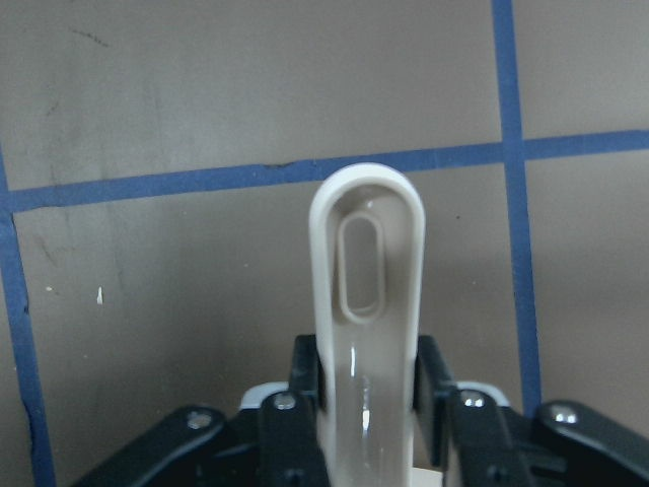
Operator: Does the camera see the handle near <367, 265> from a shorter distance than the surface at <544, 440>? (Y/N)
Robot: N
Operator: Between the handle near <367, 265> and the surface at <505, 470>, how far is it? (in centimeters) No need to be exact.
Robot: 15 cm
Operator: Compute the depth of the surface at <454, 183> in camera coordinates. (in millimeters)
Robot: Its depth is about 223 mm.
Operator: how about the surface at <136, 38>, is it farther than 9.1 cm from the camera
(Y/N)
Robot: Y
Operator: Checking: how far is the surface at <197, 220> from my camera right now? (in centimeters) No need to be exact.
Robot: Looks like 22 cm.
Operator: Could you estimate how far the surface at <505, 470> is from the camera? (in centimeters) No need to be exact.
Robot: 8 cm from the camera.
